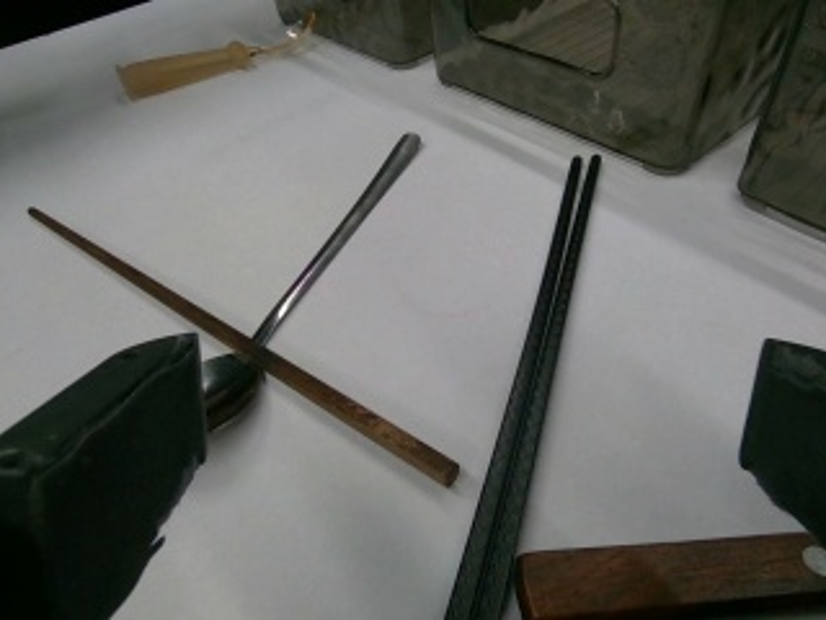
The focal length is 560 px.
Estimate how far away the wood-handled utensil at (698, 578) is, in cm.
11.3
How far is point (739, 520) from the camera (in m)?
0.131
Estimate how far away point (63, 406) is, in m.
0.063
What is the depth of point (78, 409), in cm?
6.2
